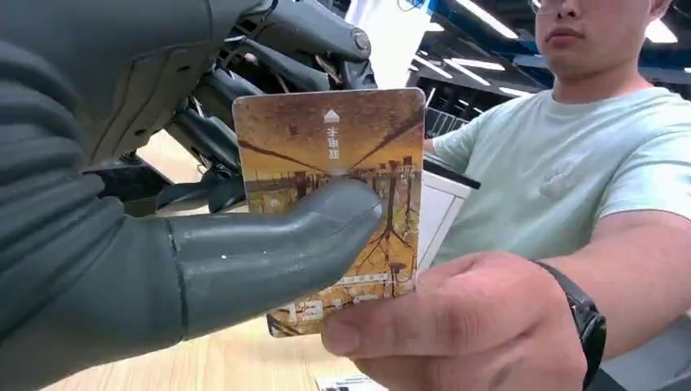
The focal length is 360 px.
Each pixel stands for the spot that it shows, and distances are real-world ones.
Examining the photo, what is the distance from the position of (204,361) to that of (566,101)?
2.139 feet

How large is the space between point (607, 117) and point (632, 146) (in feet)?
0.225

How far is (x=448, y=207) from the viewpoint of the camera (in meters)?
0.455

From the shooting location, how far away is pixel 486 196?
65.4 cm

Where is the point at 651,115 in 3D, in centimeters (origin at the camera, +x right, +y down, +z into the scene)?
(43.6, -11.7, 49.7)

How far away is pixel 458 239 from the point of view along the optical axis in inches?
26.88

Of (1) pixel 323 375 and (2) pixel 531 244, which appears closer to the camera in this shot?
(1) pixel 323 375

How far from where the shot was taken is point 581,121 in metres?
0.557

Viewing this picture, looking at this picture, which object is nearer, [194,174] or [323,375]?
[323,375]

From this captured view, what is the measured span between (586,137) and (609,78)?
0.319 ft

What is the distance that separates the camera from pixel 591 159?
52.0 centimetres

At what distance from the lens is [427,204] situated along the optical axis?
0.441m

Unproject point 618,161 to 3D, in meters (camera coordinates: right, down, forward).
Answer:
(0.385, -0.051, 0.491)

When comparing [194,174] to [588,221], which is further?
[194,174]

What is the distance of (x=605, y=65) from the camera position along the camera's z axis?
52.6cm

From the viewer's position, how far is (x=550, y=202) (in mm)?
555

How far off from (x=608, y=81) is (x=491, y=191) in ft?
0.792

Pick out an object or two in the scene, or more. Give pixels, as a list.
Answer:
- card (332,147)
